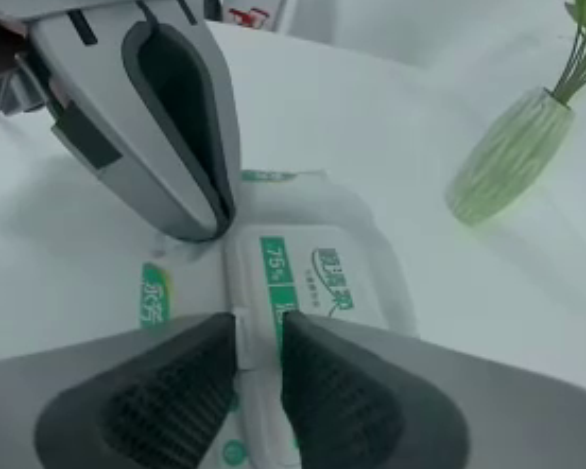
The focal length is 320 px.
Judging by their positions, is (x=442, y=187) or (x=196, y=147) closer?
(x=196, y=147)

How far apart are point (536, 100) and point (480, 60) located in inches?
14.32

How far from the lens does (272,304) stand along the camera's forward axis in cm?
13.7

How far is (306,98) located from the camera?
1.151ft

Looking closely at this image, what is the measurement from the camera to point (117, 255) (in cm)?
17.3

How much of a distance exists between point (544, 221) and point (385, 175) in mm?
231

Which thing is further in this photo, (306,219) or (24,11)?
(306,219)

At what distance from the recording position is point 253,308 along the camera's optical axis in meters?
0.133

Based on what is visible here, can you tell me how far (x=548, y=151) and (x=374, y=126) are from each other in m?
0.191

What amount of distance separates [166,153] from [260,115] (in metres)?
0.205

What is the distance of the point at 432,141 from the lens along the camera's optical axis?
1.255 feet

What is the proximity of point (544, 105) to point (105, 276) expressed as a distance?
31.7cm

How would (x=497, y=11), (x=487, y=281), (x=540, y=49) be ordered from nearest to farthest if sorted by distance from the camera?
(x=487, y=281) < (x=540, y=49) < (x=497, y=11)

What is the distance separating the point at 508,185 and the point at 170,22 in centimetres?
26.8

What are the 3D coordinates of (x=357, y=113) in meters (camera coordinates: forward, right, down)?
(0.368, 0.081, -0.142)

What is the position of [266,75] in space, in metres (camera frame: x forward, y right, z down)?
(0.357, -0.030, -0.191)

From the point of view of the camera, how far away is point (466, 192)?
10.74 inches

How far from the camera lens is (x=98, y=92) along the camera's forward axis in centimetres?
9.0

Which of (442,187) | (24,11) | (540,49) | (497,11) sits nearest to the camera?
(24,11)

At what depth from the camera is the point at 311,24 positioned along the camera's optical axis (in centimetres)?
107.8

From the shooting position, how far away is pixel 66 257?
160 mm

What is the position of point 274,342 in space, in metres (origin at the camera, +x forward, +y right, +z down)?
(0.129, -0.007, 0.043)

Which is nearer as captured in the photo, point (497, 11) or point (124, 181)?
point (124, 181)
